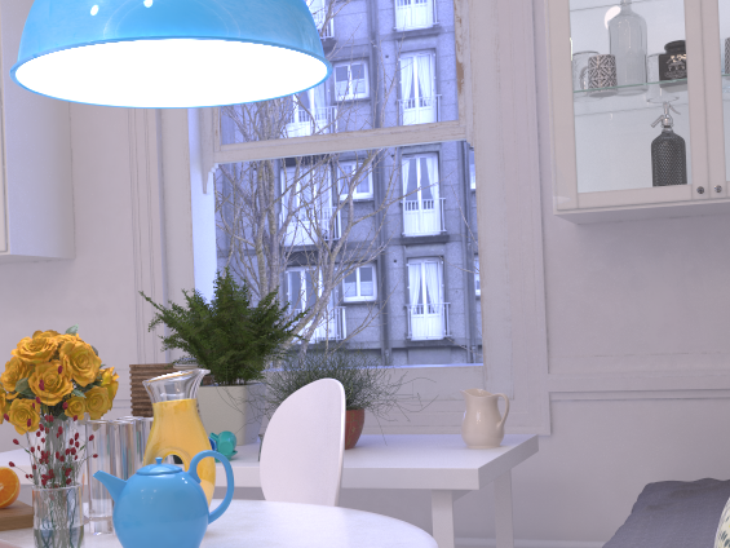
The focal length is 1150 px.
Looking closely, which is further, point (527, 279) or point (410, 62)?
point (410, 62)

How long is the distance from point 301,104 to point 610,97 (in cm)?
125

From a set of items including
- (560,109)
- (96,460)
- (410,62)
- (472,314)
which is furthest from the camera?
(472,314)

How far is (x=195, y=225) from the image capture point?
4050mm

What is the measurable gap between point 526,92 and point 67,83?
1788 mm

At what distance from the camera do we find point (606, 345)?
3515 mm

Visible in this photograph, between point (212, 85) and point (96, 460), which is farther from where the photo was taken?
point (212, 85)

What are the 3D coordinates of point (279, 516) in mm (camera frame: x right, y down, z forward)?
(-149, 422, 1979)

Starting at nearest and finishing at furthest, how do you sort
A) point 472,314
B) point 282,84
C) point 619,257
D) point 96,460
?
point 96,460 → point 282,84 → point 619,257 → point 472,314

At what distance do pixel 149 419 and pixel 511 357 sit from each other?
76.6 inches

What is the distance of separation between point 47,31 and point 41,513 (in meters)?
0.77

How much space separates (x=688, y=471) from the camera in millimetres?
3427

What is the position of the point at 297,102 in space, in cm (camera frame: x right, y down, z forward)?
(-24, -60, 403)

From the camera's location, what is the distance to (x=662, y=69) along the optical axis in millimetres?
3099

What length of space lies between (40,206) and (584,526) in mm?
2110

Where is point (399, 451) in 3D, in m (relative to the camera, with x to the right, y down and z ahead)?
(0.09, 0.46, 2.98)

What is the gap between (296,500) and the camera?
2514mm

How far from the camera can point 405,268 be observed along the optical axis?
723 cm

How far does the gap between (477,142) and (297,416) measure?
1466 millimetres

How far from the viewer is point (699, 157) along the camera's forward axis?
120 inches

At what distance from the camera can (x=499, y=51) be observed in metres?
3.68

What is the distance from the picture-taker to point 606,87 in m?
3.15

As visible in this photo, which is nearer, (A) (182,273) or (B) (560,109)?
(B) (560,109)
